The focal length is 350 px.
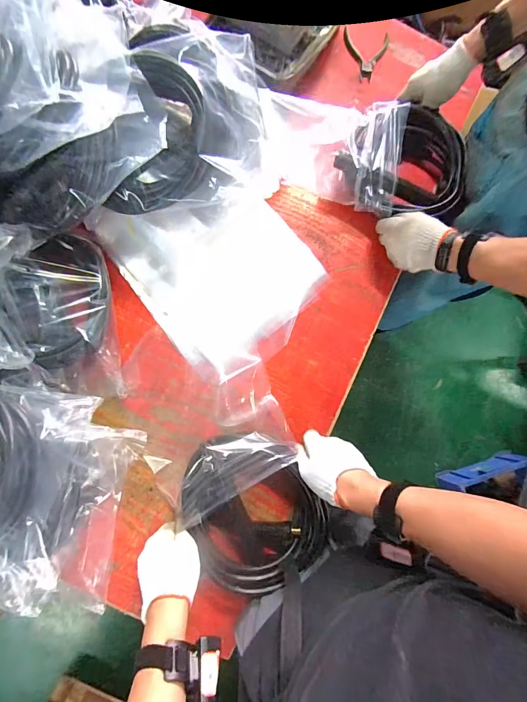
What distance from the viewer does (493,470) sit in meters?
1.35

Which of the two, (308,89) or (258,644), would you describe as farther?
(308,89)

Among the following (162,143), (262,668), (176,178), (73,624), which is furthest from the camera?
(73,624)

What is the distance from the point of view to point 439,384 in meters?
1.45

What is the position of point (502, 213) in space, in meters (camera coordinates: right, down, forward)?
(0.373, -0.214, 0.545)

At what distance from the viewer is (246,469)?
21.43 inches

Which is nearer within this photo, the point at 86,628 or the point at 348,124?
the point at 348,124

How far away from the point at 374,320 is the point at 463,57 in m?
0.46

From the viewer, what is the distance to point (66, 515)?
462 millimetres

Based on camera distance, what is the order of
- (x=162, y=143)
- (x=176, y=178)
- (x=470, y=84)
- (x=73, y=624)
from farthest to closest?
(x=73, y=624), (x=470, y=84), (x=176, y=178), (x=162, y=143)

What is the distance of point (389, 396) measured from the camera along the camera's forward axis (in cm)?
143.2

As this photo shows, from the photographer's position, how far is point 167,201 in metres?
0.57

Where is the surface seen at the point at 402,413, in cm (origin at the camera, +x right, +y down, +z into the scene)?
(57.3, 26.0, 144.3)

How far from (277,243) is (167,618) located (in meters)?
0.59

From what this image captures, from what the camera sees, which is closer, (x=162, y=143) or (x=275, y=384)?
(x=162, y=143)

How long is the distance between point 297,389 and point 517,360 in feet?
4.49

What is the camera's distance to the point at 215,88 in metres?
0.54

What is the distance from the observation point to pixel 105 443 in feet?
1.77

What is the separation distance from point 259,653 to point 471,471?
124.5 cm

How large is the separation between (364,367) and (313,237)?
849 mm

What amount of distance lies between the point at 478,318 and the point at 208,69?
138.0 cm

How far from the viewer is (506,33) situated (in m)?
0.55

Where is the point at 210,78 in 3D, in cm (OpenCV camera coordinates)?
(-8.2, -41.8, 53.6)
